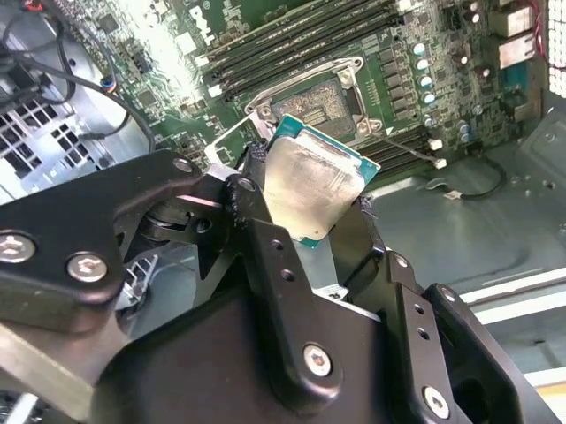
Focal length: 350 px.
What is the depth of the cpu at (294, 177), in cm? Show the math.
Physical size ≈ 4.1 cm
Endpoints: (264, 160), (348, 208)
Size in pixels = sqrt((348 - 264)^2 + (208 - 160)^2) = 97 px
Distance from the camera = focal length * physical size / size in pixels = 350 * 4.1 / 97 = 14.8 cm
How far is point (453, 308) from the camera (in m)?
0.105
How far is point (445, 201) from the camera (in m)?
0.294
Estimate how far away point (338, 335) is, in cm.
7.9
